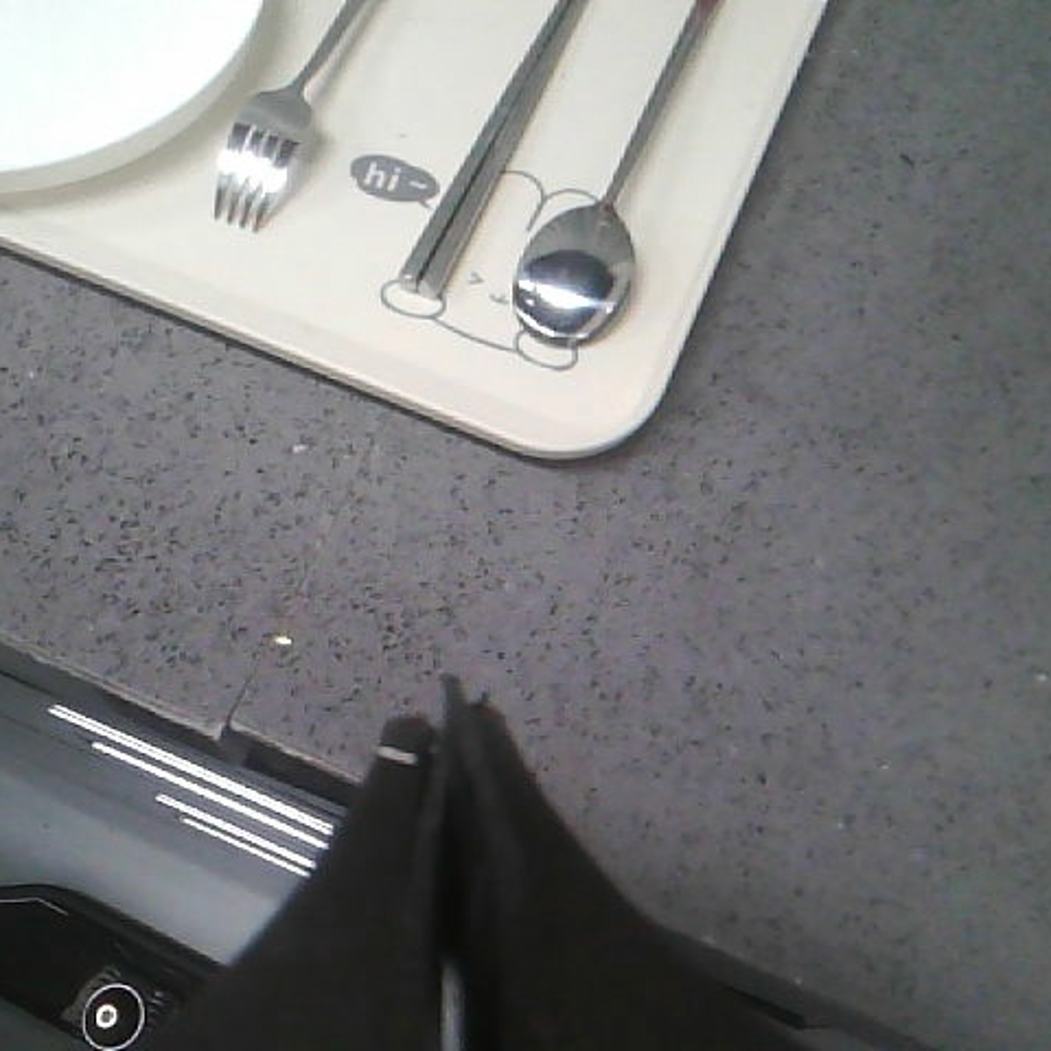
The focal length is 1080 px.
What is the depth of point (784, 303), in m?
0.352
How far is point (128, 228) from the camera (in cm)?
36.2
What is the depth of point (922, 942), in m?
0.268
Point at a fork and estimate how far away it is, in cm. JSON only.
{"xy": [268, 136], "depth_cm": 37.2}
